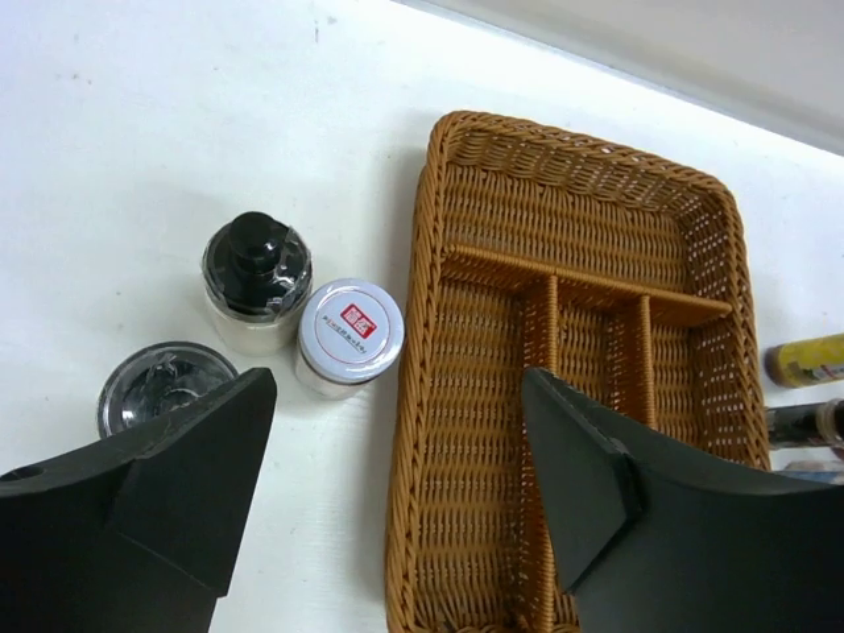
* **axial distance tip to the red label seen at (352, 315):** 11.3 centimeters
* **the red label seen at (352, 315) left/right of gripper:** left
